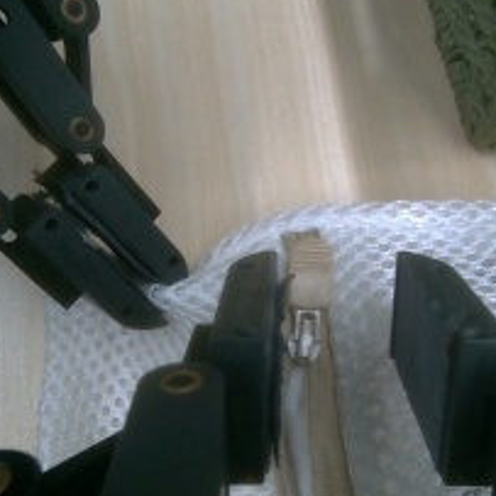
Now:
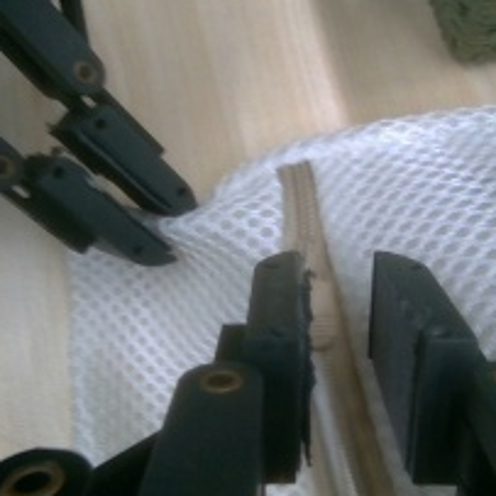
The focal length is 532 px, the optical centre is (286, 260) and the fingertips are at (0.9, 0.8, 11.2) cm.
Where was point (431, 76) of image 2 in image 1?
[446, 158]
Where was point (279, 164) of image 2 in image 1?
[285, 230]
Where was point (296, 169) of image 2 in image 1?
[303, 236]
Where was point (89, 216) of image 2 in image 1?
[78, 272]
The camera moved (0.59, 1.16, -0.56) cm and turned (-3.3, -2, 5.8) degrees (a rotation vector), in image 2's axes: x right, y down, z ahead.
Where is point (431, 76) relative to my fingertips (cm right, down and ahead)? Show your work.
Same point in image 1: (446, 158)
Lens distortion: small
Corrected for the turn = (446, 158) rotated by (3.3, 2, -5.8) degrees = (456, 107)
Shift in y = 107 - 76 = 31 px
Pixels from centre = 107 - 260 = -153 px
Depth = (focal length × move down - pixels from centre × move ahead) / shift = (532 × 1.16 - (-153) × (-0.56)) / 31 = (617.12 - 85.68) / 31 = 531.44 / 31 = 17.1 cm
Right of the camera = (x - centre x) × depth / focal length = (431 - 286) × 17.1 / 532 = 4.7 cm
Down from the camera = (y - centre y) × depth / focal length = (76 - 260) × 17.1 / 532 = -5.9 cm
From the fingertips = (right, down, depth) - fingertips = (4.7, -5.9, 17.1) - (0.9, 0.8, 11.2) = (3.8, -6.7, 5.9) cm
Would the fingertips close on that exact spot? no
